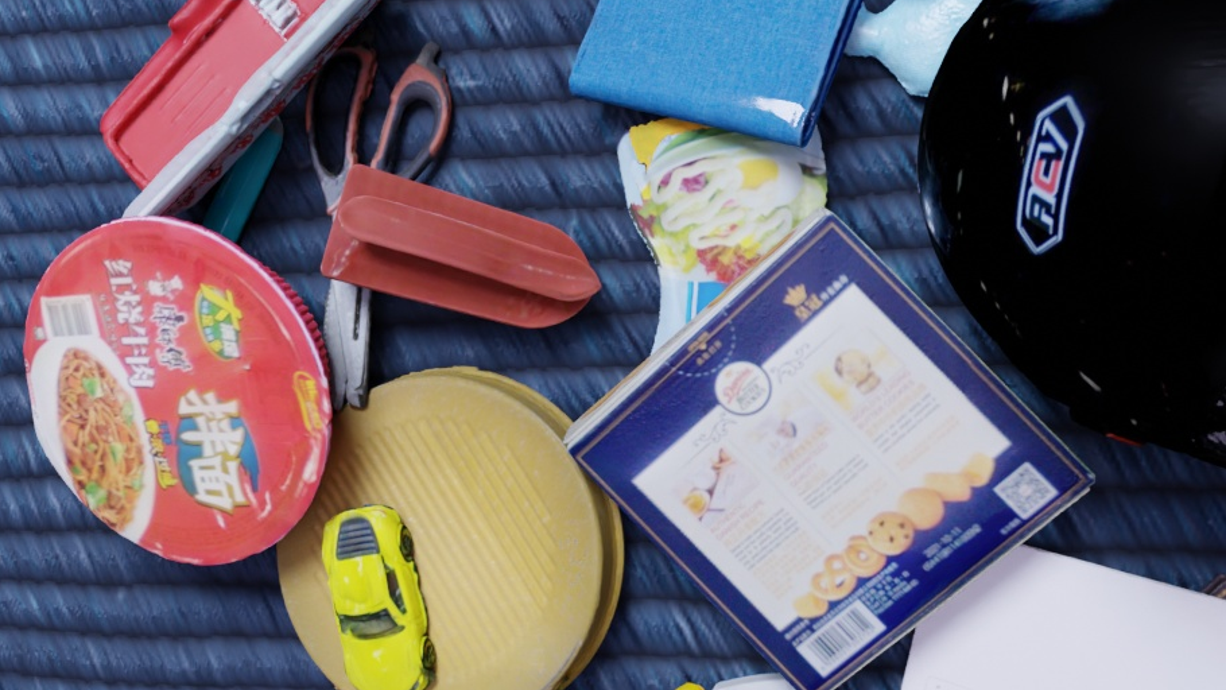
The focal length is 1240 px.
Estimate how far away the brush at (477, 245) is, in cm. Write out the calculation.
Edge pixels: (332, 215), (600, 290)
Real span across the view ≈ 14.9 cm
Apparent span = sqrt((600 - 332)^2 + (290 - 215)^2) = 278 px
Distance from the camera = focal length * real span / apparent span = 1240 * 14.9 / 278 = 66.5 cm
